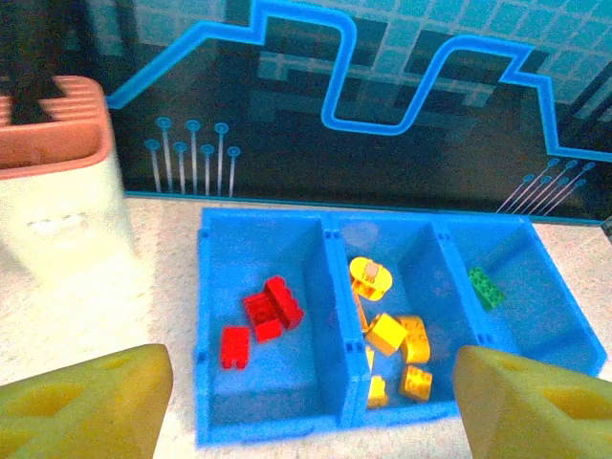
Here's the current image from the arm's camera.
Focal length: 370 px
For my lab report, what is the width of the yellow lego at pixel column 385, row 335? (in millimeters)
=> about 42 millimeters
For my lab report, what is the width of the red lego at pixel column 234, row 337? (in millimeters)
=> about 31 millimeters
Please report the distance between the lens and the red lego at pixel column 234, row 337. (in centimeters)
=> about 42.8 centimeters
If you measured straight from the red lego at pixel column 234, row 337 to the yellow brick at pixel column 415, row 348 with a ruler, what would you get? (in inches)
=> about 9.1 inches
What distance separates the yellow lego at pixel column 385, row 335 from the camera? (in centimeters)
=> about 46.7 centimeters
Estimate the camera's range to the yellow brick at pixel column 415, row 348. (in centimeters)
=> about 47.8 centimeters
